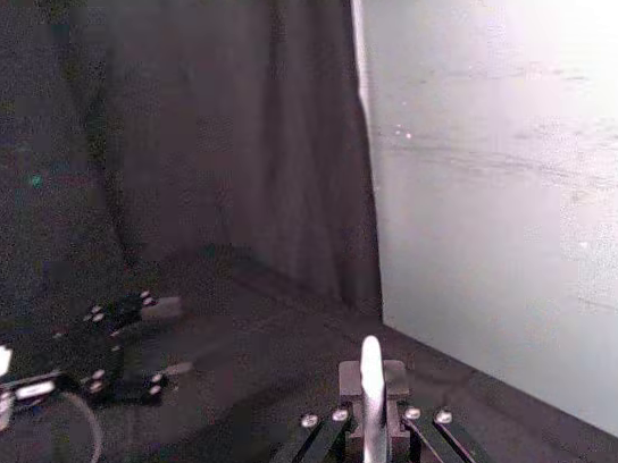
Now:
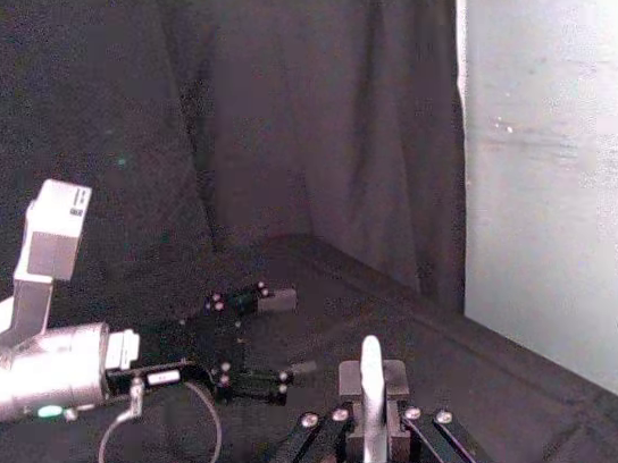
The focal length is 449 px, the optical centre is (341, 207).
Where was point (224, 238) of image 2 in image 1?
[137, 253]
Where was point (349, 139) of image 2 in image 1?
[259, 149]
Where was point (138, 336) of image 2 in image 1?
[10, 352]
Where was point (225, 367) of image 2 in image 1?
[98, 374]
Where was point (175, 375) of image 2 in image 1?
[47, 386]
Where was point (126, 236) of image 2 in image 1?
[28, 257]
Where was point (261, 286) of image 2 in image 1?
[145, 295]
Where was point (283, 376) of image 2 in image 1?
[156, 378]
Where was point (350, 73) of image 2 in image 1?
[256, 86]
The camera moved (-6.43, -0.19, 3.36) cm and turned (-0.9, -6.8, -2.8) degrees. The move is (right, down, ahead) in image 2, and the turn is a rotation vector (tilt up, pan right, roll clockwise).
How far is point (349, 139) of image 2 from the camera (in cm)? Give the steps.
Match in image 1: (259, 149)
Lens distortion: small
With the camera's turn undone = (259, 149) rotated by (0.9, 6.8, 2.8) degrees = (316, 140)
Parallax in x = 316 - 349 = -33 px
Pixels from centre = 316 - 341 = -25 px
Depth = (focal length * move right - pixels from centre * move ahead) / parallax = (449 * (-6.43) - (-25) * 3.36) / (-33) = (-2887.07 - (-84)) / (-33) = -2803.07 / (-33) = 84.9 cm
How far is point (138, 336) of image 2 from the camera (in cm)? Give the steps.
Match in image 1: (10, 352)
Lens distortion: small
With the camera's turn undone = (10, 352) rotated by (0.9, 6.8, 2.8) degrees = (81, 320)
Parallax in x = 81 - 138 = -57 px
Pixels from centre = 81 - 341 = -260 px
Depth = (focal length * move right - pixels from centre * move ahead) / parallax = (449 * (-6.43) - (-260) * 3.36) / (-57) = (-2887.07 - (-873.6)) / (-57) = -2013.47 / (-57) = 35.3 cm
